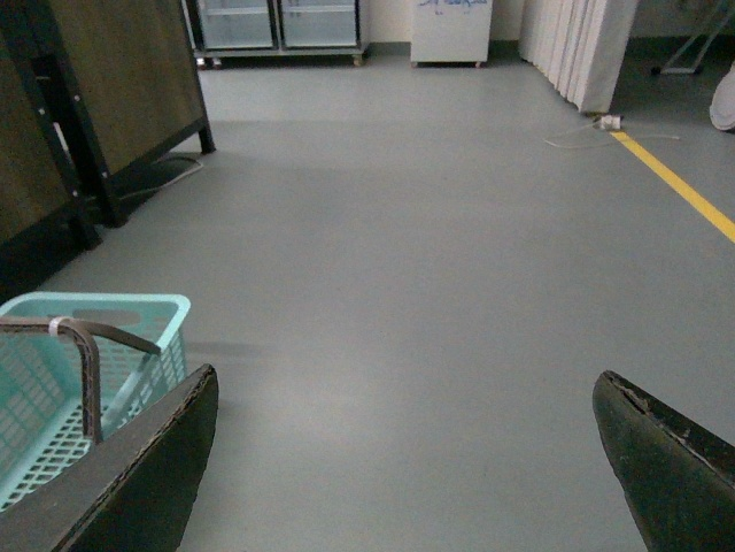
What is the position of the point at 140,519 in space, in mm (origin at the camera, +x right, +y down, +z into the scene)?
(-36, 37, 71)

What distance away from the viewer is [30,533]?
57 millimetres

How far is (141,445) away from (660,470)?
88 millimetres

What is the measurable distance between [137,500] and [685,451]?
0.09 metres

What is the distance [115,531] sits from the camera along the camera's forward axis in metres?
0.07

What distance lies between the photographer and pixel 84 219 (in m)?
1.20

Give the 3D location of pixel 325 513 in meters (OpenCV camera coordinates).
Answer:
(-0.058, 0.319, 0.626)

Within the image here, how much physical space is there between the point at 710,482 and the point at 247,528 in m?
0.66

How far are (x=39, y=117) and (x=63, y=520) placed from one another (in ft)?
4.19

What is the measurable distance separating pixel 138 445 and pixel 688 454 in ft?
0.29

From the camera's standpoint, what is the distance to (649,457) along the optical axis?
8.2cm

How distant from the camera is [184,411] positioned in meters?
0.08

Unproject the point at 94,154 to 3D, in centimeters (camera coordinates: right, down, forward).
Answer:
(-71.4, -33.2, 118.5)

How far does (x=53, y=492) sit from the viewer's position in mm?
64

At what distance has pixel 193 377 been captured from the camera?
9.0cm

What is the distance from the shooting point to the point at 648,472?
3.23 inches

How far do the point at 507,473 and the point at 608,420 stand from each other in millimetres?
638

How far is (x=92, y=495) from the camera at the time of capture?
0.06 m
